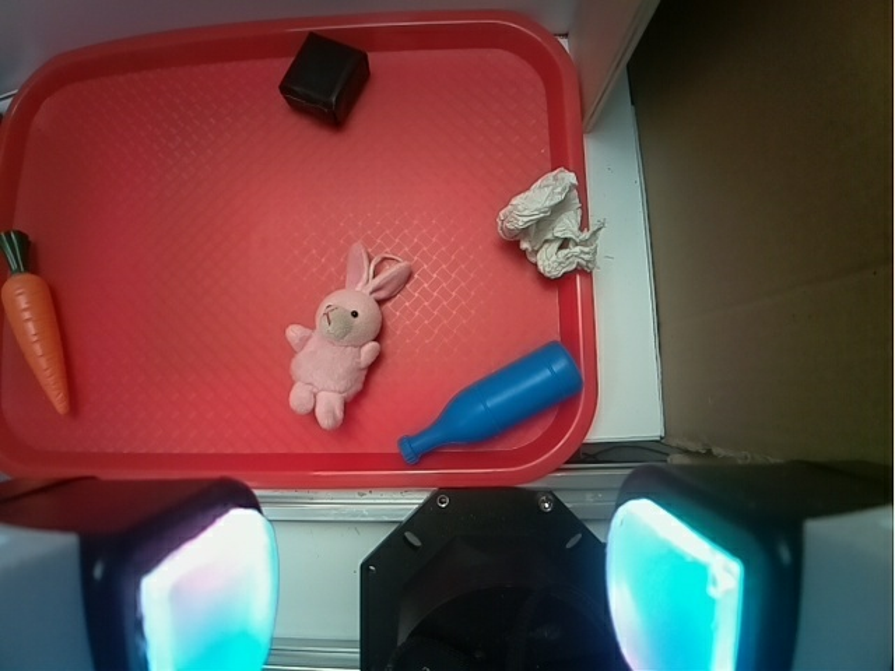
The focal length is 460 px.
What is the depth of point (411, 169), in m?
0.282
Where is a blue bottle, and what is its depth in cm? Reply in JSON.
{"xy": [494, 404], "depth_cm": 24.0}
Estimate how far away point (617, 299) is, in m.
0.274
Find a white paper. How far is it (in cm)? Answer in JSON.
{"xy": [548, 222], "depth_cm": 24.8}
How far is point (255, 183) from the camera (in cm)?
28.5
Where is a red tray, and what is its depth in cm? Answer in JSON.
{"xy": [167, 168], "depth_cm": 28.9}
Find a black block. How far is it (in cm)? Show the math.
Location: (325, 77)
Endpoints: (307, 115), (342, 44)
Apparent size = sqrt((342 - 307)^2 + (115 - 44)^2) = 79 px
True size: about 4.8 cm
Distance from the camera = focal length * true size / apparent size = 460 * 4.8 / 79 = 27.9 cm
